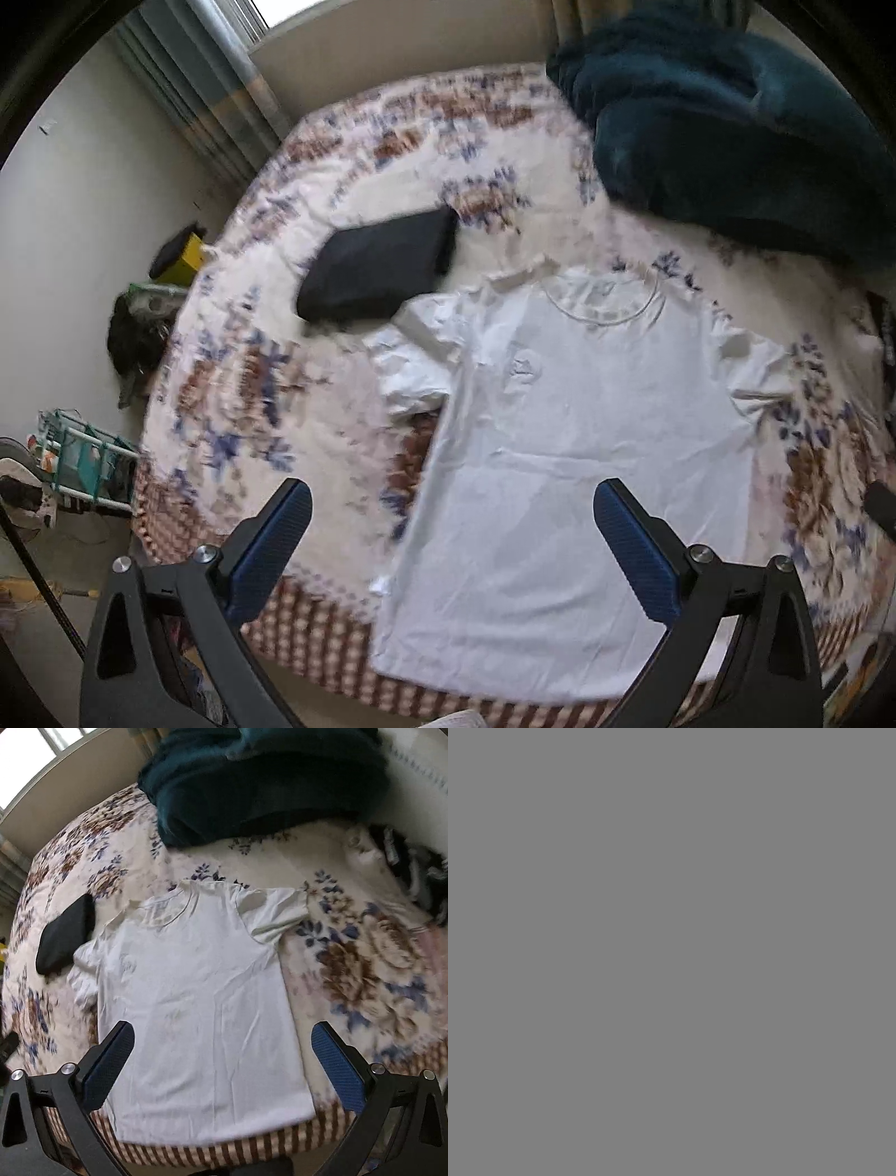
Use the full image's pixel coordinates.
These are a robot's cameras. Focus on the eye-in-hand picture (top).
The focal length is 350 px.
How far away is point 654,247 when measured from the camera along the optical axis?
0.476m

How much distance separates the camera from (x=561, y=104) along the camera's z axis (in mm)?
665

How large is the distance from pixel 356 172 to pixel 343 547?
87.2 centimetres

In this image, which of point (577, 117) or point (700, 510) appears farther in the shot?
point (577, 117)

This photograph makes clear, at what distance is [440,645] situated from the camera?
1.104 feet

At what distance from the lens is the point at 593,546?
35.4 centimetres

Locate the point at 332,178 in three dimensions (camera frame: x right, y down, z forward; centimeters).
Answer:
(-33.3, -56.2, 77.2)

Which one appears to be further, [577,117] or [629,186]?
[577,117]

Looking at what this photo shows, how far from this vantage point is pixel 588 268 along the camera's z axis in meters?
0.496

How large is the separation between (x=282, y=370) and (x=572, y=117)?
3.029 feet

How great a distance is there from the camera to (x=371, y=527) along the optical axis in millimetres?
426

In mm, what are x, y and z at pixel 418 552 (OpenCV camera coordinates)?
(-44, 233, 402)

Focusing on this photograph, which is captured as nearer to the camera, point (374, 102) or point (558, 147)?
point (558, 147)

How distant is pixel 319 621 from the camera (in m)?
0.378

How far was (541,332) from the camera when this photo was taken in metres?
0.473

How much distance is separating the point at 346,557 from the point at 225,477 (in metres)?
0.289

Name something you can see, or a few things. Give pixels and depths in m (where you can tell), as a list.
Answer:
- floral bedspread [236, 381]: 0.567 m
- white T-shirt [565, 447]: 0.408 m
- dark teal blanket [728, 140]
- folded black garment [381, 263]: 0.522 m

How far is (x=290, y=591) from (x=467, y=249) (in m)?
0.652
